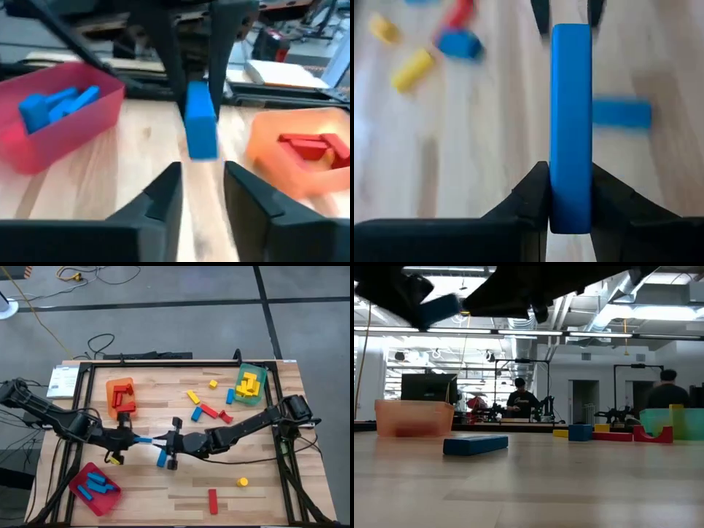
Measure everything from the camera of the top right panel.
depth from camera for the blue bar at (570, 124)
84 mm
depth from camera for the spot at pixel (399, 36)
442 mm
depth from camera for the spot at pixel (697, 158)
225 mm
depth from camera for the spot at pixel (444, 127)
343 mm
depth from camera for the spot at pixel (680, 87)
253 mm
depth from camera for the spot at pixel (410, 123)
366 mm
